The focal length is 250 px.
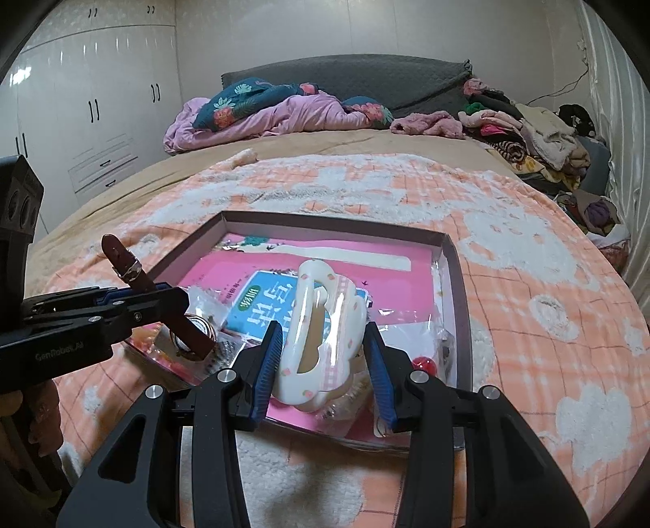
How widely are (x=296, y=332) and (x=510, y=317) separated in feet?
0.702

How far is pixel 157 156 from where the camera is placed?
201.7cm

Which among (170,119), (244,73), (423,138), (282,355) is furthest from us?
(170,119)

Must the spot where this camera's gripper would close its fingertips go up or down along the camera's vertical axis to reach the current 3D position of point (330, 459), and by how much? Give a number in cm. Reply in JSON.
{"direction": "down", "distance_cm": 8.9}

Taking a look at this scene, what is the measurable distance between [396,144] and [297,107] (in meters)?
0.699

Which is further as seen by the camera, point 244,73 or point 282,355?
point 244,73

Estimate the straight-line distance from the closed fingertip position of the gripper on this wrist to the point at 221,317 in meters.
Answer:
0.112

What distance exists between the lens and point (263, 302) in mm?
233

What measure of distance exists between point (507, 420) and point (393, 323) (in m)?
0.101

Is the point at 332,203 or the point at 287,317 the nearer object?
the point at 287,317

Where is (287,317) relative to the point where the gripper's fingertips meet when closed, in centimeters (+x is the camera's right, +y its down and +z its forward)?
(-3.3, 0.8, 8.8)

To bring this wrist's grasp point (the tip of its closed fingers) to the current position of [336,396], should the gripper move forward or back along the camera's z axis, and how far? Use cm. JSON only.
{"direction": "back", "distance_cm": 3.3}

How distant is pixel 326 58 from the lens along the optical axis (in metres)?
1.518

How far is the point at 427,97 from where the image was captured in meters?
1.441

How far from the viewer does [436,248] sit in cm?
26.7

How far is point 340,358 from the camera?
99 mm

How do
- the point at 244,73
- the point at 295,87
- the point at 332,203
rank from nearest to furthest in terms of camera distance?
the point at 332,203
the point at 295,87
the point at 244,73

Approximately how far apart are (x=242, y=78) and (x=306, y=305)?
8.158 ft

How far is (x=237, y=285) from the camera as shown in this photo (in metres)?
0.254

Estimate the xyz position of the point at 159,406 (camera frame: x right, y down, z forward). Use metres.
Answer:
(-0.051, 0.044, 0.056)

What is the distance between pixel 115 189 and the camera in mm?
877

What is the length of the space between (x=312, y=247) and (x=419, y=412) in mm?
256

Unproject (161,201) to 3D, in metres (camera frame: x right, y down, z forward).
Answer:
(-0.420, -0.172, 0.535)

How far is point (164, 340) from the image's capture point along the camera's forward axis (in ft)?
0.508

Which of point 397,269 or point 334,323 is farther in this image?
point 397,269

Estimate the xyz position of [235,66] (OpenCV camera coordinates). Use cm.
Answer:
(-86.3, -199.7, 175.8)

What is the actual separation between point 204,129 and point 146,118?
1319mm
